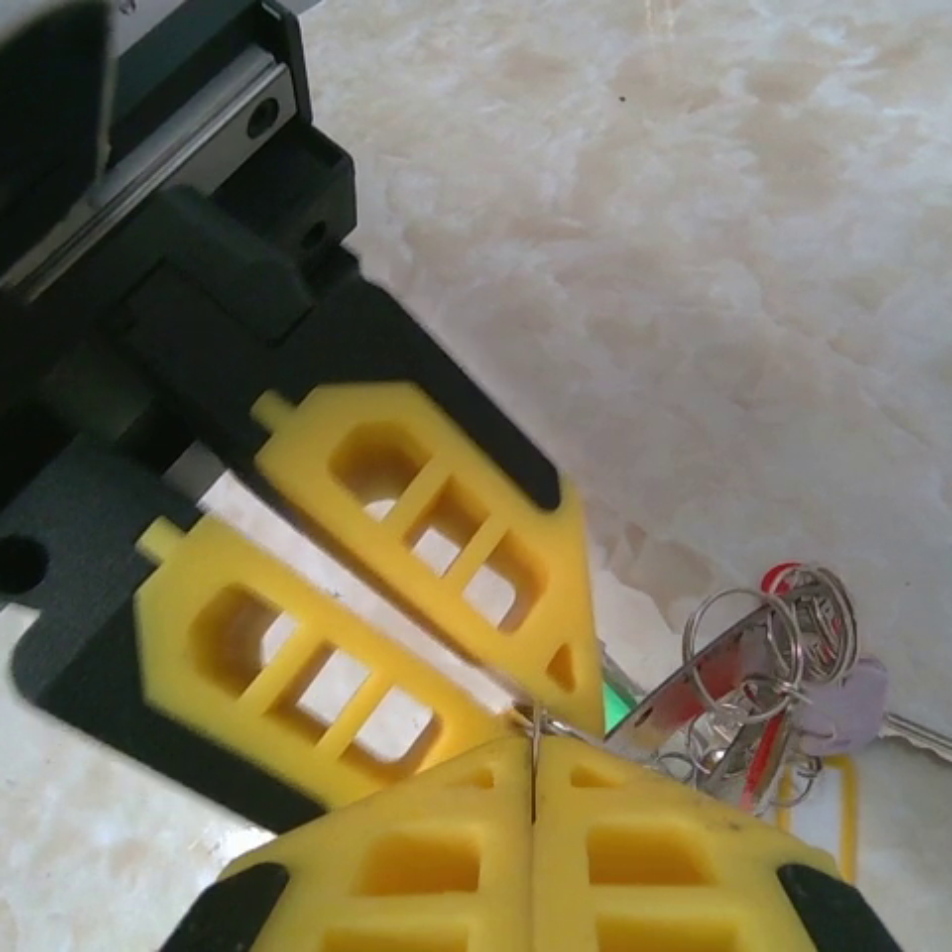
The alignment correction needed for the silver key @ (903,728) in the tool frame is 11.2 centimeters right and 9.6 centimeters down.
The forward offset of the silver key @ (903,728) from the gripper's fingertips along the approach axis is 10.9 centimeters.
